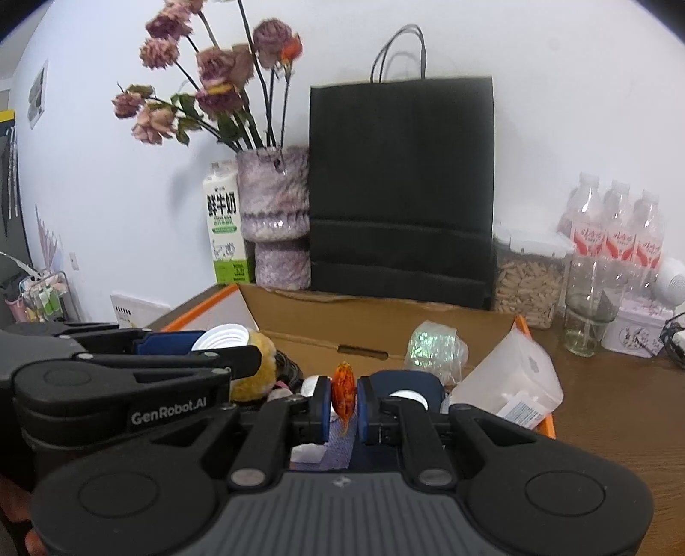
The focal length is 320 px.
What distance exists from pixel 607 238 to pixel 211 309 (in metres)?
0.545

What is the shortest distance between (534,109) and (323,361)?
475 millimetres

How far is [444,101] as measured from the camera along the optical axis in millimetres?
310

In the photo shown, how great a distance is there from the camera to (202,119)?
0.422 meters

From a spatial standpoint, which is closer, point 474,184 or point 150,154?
point 474,184

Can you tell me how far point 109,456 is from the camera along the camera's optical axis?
0.050 m

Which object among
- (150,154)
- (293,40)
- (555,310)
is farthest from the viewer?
(150,154)

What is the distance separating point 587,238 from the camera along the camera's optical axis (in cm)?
34.5

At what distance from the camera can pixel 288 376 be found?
0.982ft

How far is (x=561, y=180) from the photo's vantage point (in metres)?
0.376

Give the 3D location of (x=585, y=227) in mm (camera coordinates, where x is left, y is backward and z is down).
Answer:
(-342, -344, -115)

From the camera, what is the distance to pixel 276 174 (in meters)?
0.433

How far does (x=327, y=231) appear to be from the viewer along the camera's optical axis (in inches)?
17.55

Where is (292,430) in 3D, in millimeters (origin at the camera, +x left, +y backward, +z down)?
(15, -87, 35)

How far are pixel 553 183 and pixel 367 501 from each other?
1.690 ft

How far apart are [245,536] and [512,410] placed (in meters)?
0.164

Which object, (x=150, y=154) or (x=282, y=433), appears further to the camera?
(x=150, y=154)
